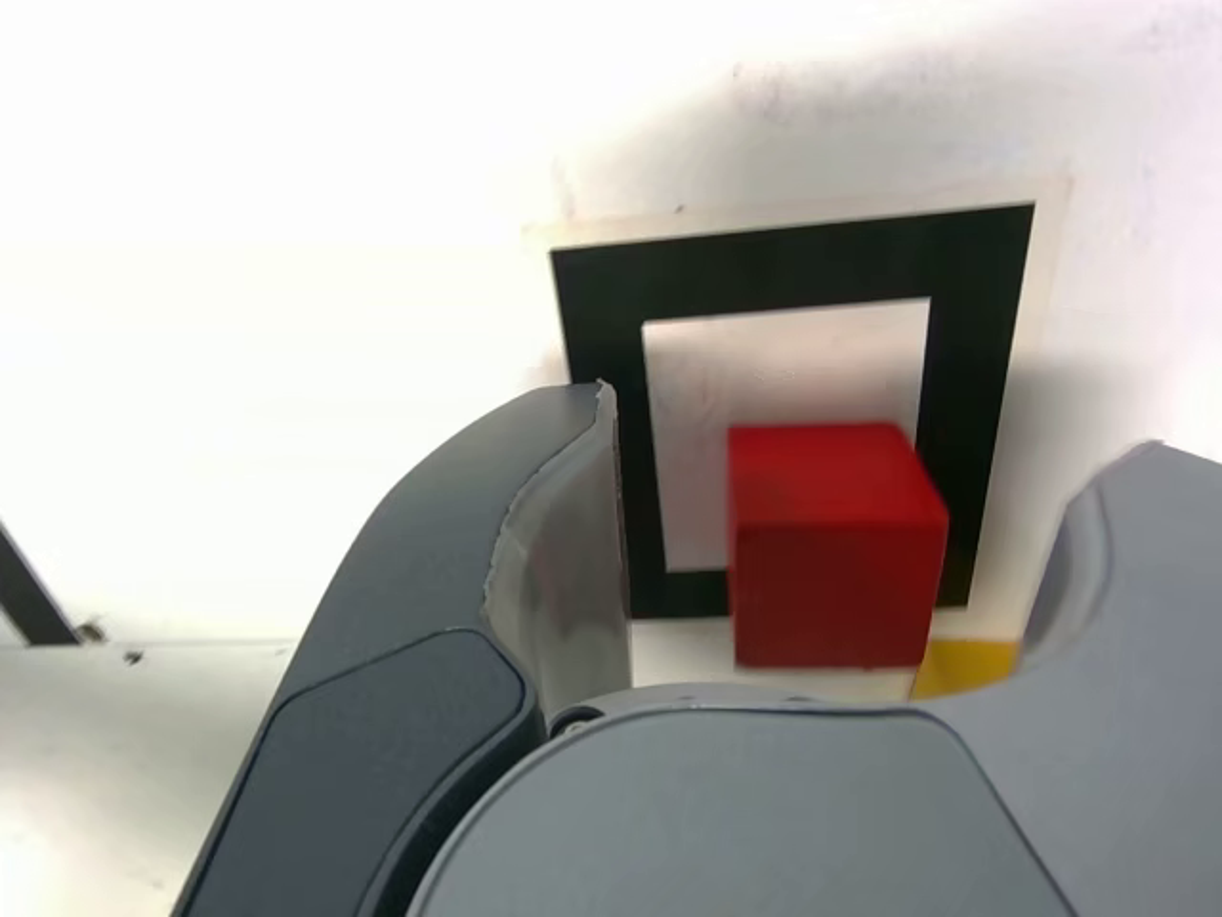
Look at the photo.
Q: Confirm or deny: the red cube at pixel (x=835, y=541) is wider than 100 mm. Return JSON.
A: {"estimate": false}
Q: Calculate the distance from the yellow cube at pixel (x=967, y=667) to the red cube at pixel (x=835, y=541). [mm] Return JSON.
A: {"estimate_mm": 92}
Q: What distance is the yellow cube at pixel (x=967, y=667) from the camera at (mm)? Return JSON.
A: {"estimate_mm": 204}
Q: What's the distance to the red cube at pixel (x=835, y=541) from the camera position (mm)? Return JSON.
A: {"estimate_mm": 143}
